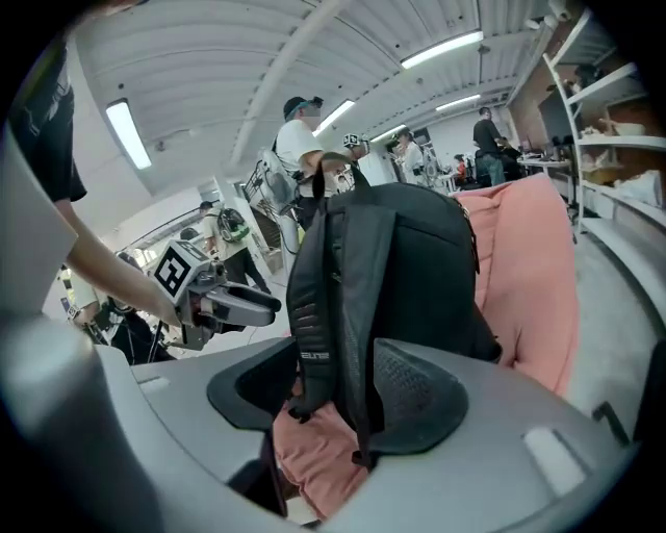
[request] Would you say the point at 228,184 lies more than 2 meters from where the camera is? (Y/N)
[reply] Y
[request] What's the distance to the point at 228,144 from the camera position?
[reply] 2.35 meters
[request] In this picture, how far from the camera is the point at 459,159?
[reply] 3.17 meters
